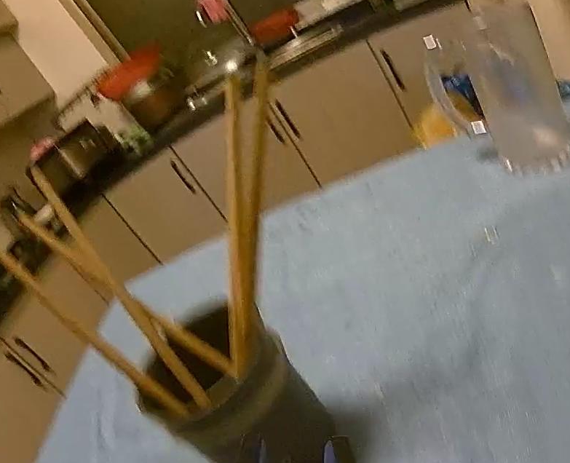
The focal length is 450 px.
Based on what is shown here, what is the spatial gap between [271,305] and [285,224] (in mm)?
152

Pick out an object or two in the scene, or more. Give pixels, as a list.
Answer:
- clear glass (525, 92)

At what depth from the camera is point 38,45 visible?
5.967ft

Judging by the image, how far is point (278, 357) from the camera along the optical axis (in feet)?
0.754

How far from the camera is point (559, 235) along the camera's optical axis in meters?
0.304

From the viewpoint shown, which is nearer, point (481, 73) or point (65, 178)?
point (481, 73)

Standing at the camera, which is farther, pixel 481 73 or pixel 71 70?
pixel 71 70

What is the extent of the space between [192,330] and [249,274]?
0.258 ft

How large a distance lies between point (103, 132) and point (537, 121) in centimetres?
171.2

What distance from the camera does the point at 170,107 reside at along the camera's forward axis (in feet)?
5.975

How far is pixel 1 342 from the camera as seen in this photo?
1.019 metres

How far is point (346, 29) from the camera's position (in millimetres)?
1349

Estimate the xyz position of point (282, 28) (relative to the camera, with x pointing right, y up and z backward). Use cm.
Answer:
(-1.4, 86.4, -176.0)

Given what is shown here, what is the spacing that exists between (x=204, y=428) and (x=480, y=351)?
0.179 m

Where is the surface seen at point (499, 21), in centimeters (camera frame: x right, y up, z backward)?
(17.4, 18.8, -32.0)

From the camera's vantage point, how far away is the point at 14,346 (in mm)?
1055

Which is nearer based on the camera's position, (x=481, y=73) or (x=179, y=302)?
(x=481, y=73)

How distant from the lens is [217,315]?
263 mm
